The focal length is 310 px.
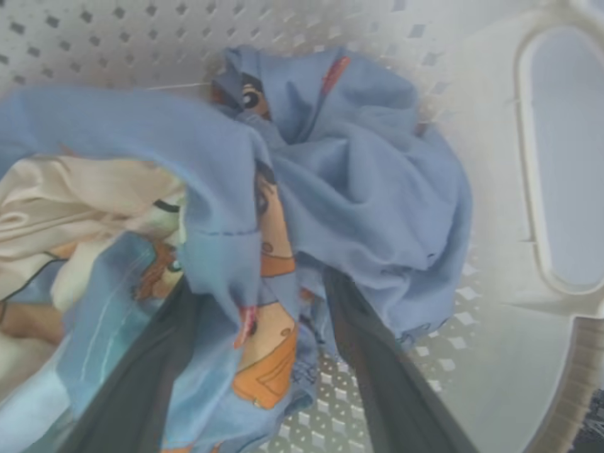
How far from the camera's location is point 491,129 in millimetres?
145

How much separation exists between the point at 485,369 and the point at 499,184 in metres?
0.087

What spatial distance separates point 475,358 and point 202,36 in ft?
0.702

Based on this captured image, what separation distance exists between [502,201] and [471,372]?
0.083 metres

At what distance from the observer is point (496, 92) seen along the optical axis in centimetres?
14.0

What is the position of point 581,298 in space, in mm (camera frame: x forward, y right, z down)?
(131, 113, 29)

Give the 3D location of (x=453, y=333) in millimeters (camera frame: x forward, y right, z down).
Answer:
(166, 79, 57)

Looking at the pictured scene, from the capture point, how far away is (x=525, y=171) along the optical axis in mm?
139

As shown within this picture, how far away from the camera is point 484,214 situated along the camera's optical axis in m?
0.153

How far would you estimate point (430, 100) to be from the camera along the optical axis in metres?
0.157

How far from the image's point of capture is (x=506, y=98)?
0.138 metres

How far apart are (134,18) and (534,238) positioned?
201mm

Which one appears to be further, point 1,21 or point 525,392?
point 525,392

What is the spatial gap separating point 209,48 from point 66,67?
0.238 feet

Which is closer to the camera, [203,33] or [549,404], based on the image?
[549,404]

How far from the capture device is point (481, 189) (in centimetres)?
15.1

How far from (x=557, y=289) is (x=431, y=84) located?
10.7 cm

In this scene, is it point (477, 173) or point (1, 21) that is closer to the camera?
point (1, 21)

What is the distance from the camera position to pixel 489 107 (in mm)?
143

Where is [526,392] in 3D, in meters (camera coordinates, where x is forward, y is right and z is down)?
(0.135, 0.096, 0.071)

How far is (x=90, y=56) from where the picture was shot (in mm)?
143
